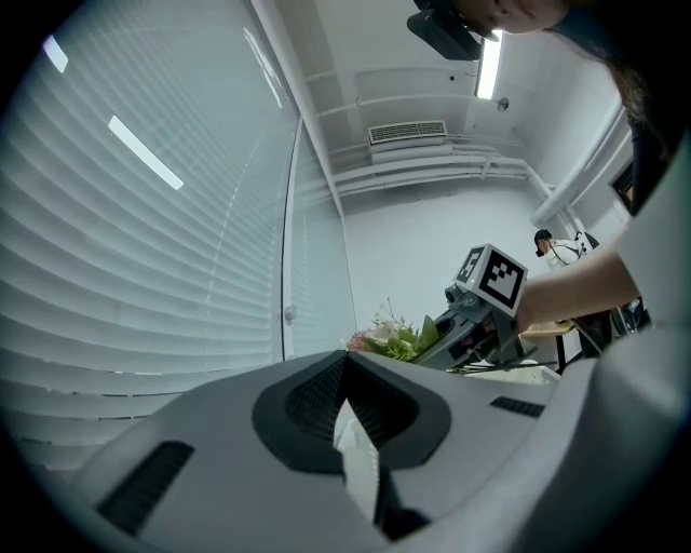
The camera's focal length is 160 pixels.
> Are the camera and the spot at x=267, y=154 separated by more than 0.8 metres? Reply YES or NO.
NO.
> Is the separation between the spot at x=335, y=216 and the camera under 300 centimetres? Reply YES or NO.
YES.
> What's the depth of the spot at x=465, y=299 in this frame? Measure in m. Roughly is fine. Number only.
0.19
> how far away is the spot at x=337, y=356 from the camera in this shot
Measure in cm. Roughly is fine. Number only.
10
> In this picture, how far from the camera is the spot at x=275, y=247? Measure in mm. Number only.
385
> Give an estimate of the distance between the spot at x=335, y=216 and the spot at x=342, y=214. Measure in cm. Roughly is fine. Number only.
59
